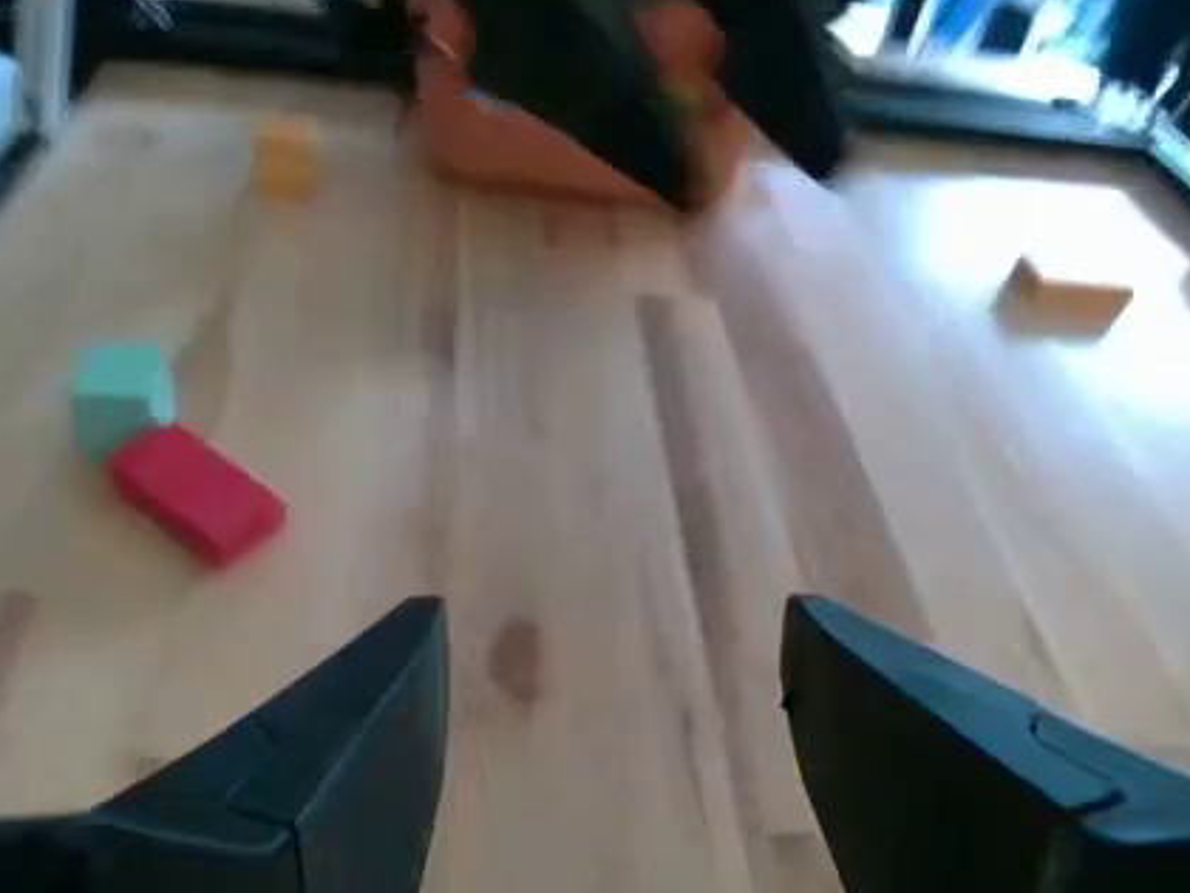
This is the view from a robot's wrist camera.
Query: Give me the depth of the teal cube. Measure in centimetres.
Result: 33.2
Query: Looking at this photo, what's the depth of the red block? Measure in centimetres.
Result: 31.8
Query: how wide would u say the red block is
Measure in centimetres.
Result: 3.2
